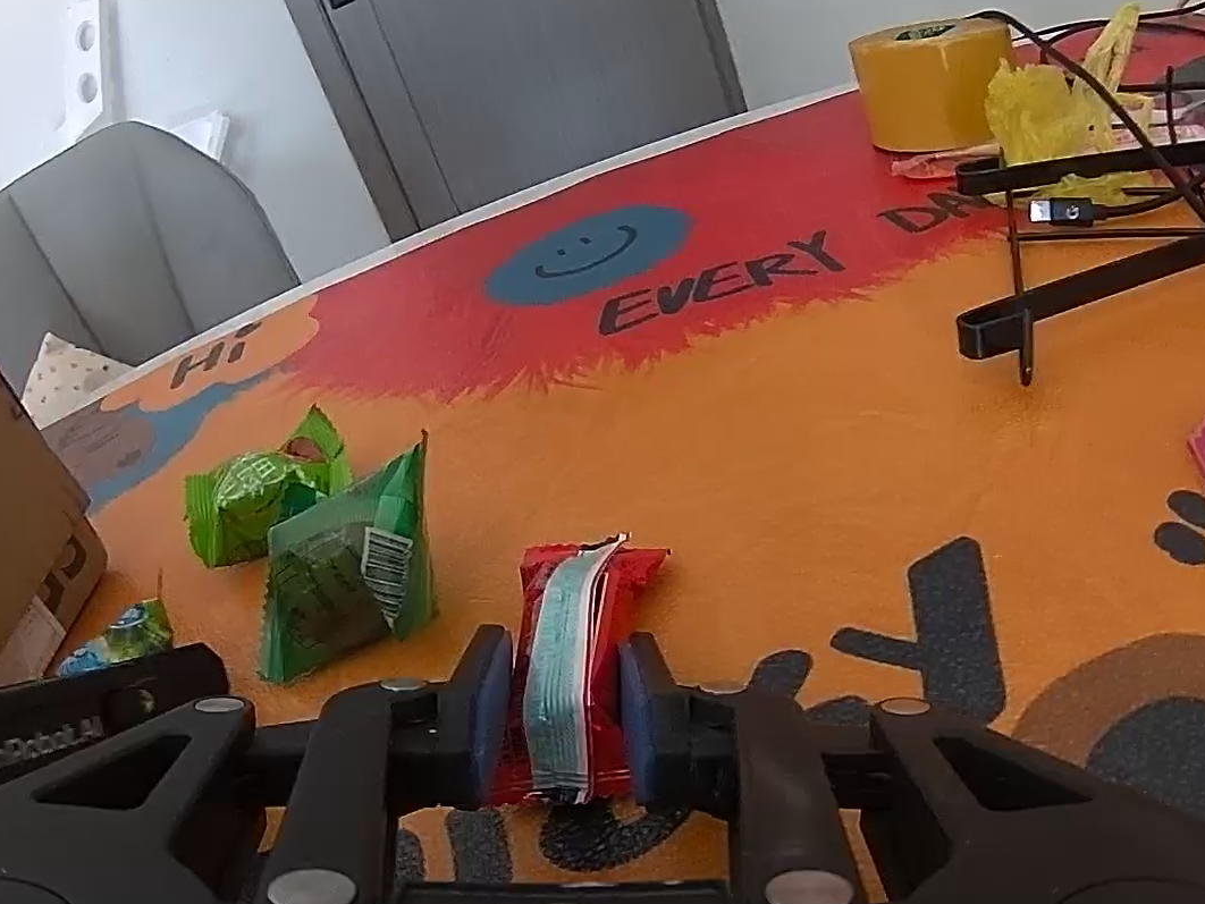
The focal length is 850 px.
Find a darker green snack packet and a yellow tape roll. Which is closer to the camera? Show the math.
Darker green snack packet: at (353, 564), depth ≈ 19.3 cm
Yellow tape roll: at (926, 77), depth ≈ 32.2 cm
Depths: 19.3 < 32.2
Closer: darker green snack packet
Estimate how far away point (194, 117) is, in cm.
165.6
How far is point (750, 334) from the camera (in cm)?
27.1
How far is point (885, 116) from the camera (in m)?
0.349
